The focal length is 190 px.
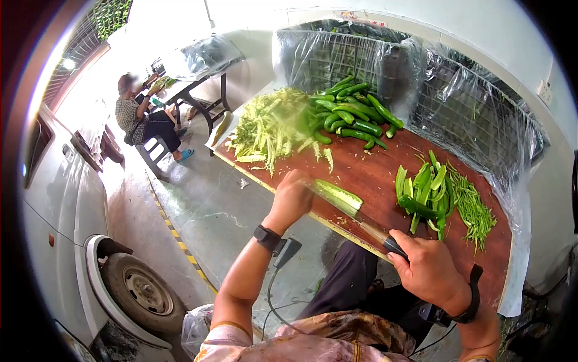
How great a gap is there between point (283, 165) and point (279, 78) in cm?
39.4

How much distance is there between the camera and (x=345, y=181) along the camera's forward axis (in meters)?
0.438

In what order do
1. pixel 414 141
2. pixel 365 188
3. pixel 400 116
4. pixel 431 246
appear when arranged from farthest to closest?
pixel 400 116
pixel 414 141
pixel 365 188
pixel 431 246

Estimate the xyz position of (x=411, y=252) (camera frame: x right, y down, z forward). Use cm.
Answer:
(13.5, 7.8, 19.8)

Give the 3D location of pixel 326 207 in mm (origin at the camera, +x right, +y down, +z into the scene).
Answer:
(46, 34, 406)

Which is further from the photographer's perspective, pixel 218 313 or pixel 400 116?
pixel 400 116

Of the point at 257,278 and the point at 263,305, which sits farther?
the point at 263,305

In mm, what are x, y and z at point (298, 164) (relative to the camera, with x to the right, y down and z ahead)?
(-17, -71, 472)

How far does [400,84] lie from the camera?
0.433 meters

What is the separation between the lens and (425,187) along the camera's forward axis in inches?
14.99

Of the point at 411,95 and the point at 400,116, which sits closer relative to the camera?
the point at 411,95

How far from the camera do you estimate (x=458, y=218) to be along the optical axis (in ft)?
1.146

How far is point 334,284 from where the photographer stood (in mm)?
421

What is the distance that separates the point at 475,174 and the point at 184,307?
5.311 ft

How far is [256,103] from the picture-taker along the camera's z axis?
531mm

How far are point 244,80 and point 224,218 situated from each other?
3.959 feet

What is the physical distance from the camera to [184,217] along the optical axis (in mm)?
1223

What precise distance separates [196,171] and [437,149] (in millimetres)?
1708

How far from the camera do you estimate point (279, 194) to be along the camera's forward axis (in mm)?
374

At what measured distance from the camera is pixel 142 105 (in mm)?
957

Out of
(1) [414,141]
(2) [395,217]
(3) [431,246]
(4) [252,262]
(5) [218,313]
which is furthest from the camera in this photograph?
(1) [414,141]

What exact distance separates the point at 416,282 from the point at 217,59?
148.7cm

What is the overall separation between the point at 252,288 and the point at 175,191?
4.877 feet
